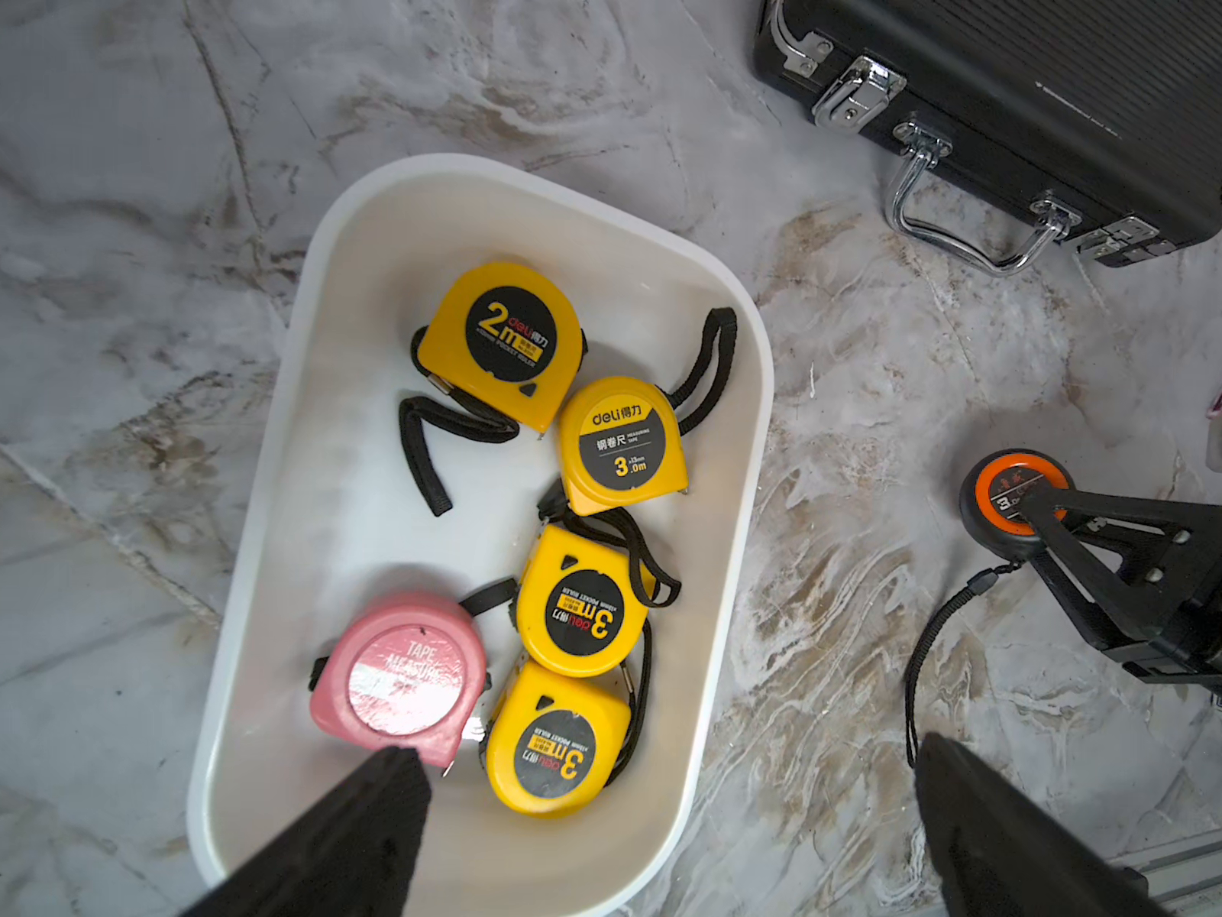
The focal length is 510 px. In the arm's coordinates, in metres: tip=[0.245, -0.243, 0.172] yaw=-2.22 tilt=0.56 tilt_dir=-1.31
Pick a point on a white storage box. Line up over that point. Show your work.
White storage box: at (327, 556)
Where the gripper would land: (559, 594)
Gap right in the picture ≈ -0.090 m
Gap up in the picture ≈ 0.017 m
Picture right, in the arm's axes = (cos(yaw), sin(yaw)) = (cos(-2.22), sin(-2.22)) = (-0.605, -0.797)
Picture up, in the arm's axes = (-sin(yaw), cos(yaw)) = (0.797, -0.605)
Move = gap right · picture right + gap up · picture up = -0.090 · (-0.605, -0.797) + 0.017 · (0.797, -0.605) = (0.068, 0.061) m
Goal = tip + move = (0.245, -0.243) + (0.068, 0.061) = (0.313, -0.182) m
Distance to move = √(0.068² + 0.061²) = 0.091 m
Already lined up (within 0.02 m)? 0.091 ≥ 0.02, so no
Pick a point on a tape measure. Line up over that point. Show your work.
Tape measure: at (1001, 487)
Where the gripper would land: (559, 594)
Gap right in the picture ≈ 0.259 m
Gap up in the picture ≈ 0.036 m
Picture right, in the arm's axes = (cos(yaw), sin(yaw)) = (cos(-2.22), sin(-2.22)) = (-0.605, -0.797)
Picture up, in the arm's axes = (-sin(yaw), cos(yaw)) = (0.797, -0.605)
Move = gap right · picture right + gap up · picture up = 0.259 · (-0.605, -0.797) + 0.036 · (0.797, -0.605) = (-0.128, -0.228) m
Goal = tip + move = (0.245, -0.243) + (-0.128, -0.228) = (0.117, -0.471) m
Distance to move = √((-0.128)² + (-0.228)²) = 0.261 m
Already lined up (within 0.02 m)? 0.261 ≥ 0.02, so no
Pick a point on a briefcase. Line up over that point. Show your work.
Briefcase: at (1058, 104)
Where the gripper would land: (559, 594)
Gap right in the picture ≈ 0.240 m
Gap up in the picture ≈ 0.216 m
Picture right, in the arm's axes = (cos(yaw), sin(yaw)) = (cos(-2.22), sin(-2.22)) = (-0.605, -0.797)
Picture up, in the arm's axes = (-sin(yaw), cos(yaw)) = (0.797, -0.605)
Move = gap right · picture right + gap up · picture up = 0.240 · (-0.605, -0.797) + 0.216 · (0.797, -0.605) = (0.027, -0.322) m
Goal = tip + move = (0.245, -0.243) + (0.027, -0.322) = (0.272, -0.565) m
Distance to move = √(0.027² + (-0.322)²) = 0.323 m
Already lined up (within 0.02 m)? 0.323 ≥ 0.02, so no
